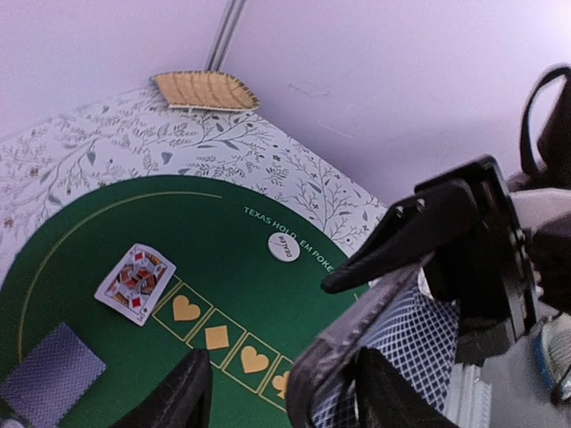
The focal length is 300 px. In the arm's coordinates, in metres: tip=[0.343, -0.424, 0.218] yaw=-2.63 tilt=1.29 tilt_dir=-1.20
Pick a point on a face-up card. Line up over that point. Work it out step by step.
Face-up card: at (136, 283)
Going straight down, the gripper lands at: (284, 363)
Gap right in the picture ~ -0.079 m
Gap up in the picture ~ 0.127 m
Picture right, in the arm's axes = (cos(yaw), sin(yaw)) = (cos(-2.63), sin(-2.63)) = (-0.872, -0.490)
Picture up, in the arm's axes = (-sin(yaw), cos(yaw)) = (0.490, -0.872)
Move = gap right * picture right + gap up * picture up = -0.079 * (-0.872, -0.490) + 0.127 * (0.490, -0.872) = (0.131, -0.072) m
Goal = tip + move = (0.343, -0.424) + (0.131, -0.072) = (0.474, -0.496) m
Length of the move = sqrt(0.131**2 + (-0.072)**2) = 0.149 m
Lined up to begin with (within 0.02 m)? 0.149 >= 0.02, so no
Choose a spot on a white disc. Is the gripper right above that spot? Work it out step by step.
White disc: at (284, 248)
Going straight down, the gripper lands at: (284, 363)
Gap right in the picture ~ 0.093 m
Gap up in the picture ~ 0.232 m
Picture right, in the arm's axes = (cos(yaw), sin(yaw)) = (cos(-2.63), sin(-2.63)) = (-0.872, -0.490)
Picture up, in the arm's axes = (-sin(yaw), cos(yaw)) = (0.490, -0.872)
Move = gap right * picture right + gap up * picture up = 0.093 * (-0.872, -0.490) + 0.232 * (0.490, -0.872) = (0.033, -0.248) m
Goal = tip + move = (0.343, -0.424) + (0.033, -0.248) = (0.376, -0.672) m
Length of the move = sqrt(0.033**2 + (-0.248)**2) = 0.250 m
Lined up (within 0.02 m)? 0.250 >= 0.02, so no
